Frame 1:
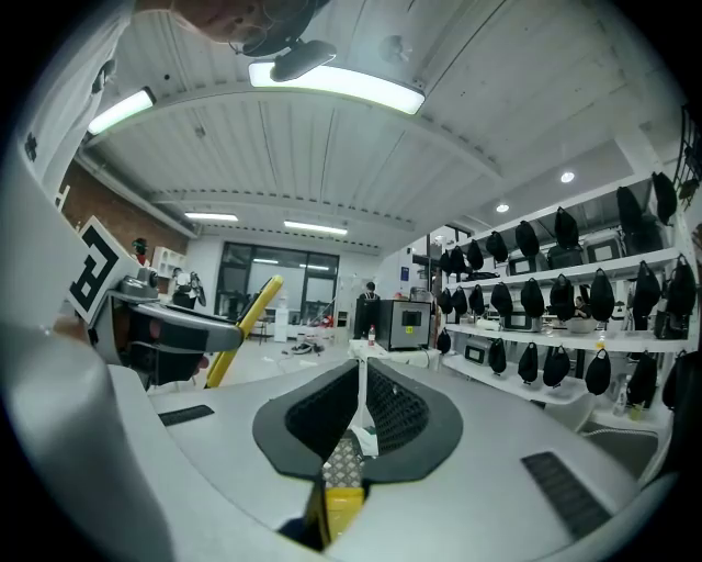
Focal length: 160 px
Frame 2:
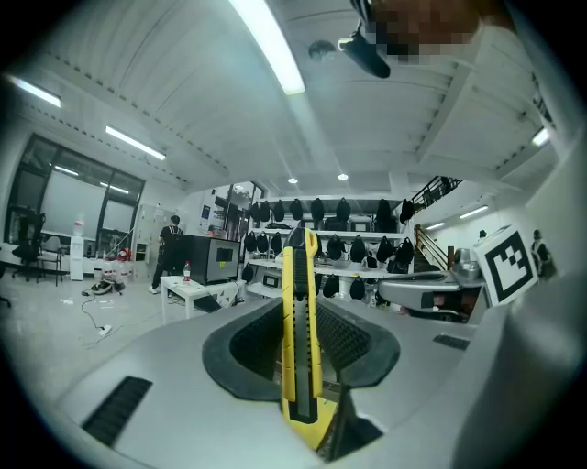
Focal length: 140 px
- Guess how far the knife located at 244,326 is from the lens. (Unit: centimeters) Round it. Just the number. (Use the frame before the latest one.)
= 14
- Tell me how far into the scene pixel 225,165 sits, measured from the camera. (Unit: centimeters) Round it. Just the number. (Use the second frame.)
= 262
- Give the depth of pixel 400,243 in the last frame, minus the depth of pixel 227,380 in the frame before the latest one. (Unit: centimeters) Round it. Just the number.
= -31
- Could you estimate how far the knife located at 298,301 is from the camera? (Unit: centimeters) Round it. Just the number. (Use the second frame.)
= 10
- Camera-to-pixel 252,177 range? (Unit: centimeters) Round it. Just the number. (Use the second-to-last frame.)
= 204
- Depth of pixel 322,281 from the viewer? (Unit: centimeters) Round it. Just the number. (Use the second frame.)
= 144
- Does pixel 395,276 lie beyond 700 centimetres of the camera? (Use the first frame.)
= no
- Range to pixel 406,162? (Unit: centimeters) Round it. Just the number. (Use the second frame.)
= 174
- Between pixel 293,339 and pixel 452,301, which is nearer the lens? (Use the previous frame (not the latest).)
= pixel 452,301
